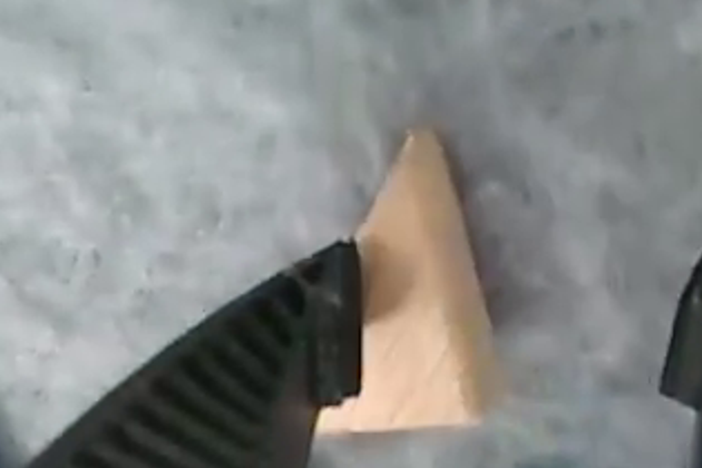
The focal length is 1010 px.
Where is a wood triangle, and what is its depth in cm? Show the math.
Pixel: (415, 284)
Edge pixels: (404, 428), (453, 178)
Apparent size = sqrt((453 - 404)^2 + (428 - 178)^2) = 255 px
True size ≈ 3.1 cm
Distance from the camera = focal length * true size / apparent size = 1010 * 3.1 / 255 = 12.3 cm
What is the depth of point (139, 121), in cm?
12.1
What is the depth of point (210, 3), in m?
0.114
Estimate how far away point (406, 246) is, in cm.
11.9
